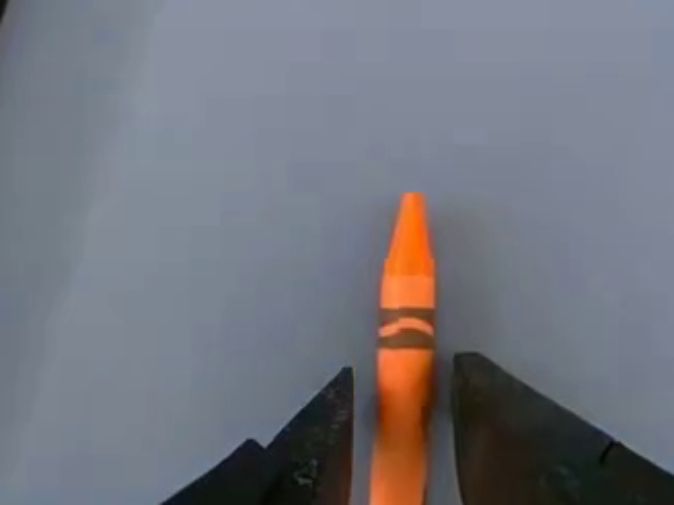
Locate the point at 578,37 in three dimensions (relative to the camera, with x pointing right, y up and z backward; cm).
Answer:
(3.9, 3.4, -10.8)

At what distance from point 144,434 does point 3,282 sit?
3.5 cm

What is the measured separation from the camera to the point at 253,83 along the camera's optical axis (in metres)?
0.11

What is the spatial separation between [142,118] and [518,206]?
0.208ft

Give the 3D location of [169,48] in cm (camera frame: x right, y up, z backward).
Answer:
(-2.8, 3.4, -11.2)

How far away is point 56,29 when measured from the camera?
0.11 meters

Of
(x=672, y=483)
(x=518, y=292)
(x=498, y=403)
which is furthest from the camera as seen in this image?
(x=518, y=292)

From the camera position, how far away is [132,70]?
0.369ft

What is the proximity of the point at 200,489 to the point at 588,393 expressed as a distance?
6.7 cm

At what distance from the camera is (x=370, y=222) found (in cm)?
10.8

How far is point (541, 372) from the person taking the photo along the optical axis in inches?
4.10

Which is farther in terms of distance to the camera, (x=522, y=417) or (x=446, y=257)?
(x=446, y=257)

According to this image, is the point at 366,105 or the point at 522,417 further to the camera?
the point at 366,105

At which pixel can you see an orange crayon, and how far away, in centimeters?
(403, 370), 10.0 centimeters

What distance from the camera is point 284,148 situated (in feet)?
0.36

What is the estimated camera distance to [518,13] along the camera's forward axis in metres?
0.11

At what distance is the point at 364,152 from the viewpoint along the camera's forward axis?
4.28 inches

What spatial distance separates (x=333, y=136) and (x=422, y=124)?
14 millimetres
